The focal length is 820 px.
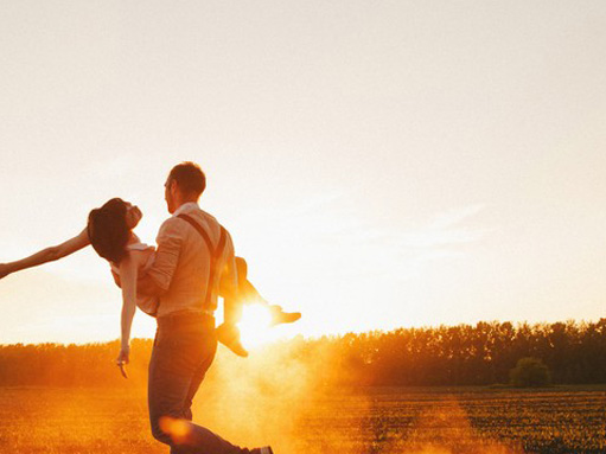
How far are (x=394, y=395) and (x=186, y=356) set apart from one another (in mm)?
41569

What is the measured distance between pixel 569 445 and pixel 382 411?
44.9 ft

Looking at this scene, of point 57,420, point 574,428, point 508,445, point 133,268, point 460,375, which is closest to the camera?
point 133,268

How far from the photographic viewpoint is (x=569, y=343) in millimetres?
70147

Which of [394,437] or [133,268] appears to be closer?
[133,268]

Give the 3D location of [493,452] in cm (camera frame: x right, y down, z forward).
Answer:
(293, 358, 1381)

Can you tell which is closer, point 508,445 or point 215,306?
point 215,306

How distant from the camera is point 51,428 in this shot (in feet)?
65.5

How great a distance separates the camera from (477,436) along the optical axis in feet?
58.6

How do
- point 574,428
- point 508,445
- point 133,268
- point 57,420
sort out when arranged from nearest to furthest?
point 133,268, point 508,445, point 574,428, point 57,420

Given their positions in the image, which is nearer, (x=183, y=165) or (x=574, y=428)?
(x=183, y=165)

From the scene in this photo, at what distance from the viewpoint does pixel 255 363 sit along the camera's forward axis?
10.1 meters

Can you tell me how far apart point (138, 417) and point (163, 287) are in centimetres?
2159

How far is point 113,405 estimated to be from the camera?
122ft

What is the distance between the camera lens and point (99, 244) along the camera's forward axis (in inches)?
219

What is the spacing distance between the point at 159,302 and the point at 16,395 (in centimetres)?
5164

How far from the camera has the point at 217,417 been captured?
486 inches

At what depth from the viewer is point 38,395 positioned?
54.2 m

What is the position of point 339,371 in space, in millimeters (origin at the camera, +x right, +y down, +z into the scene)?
(2634, 11653, 67533)

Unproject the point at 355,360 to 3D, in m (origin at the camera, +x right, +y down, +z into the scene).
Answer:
(4.01, 11.24, 70.47)

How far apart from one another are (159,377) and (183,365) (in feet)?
0.62

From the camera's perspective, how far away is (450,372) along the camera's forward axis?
67.5 meters

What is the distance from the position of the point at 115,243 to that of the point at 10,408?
30913mm
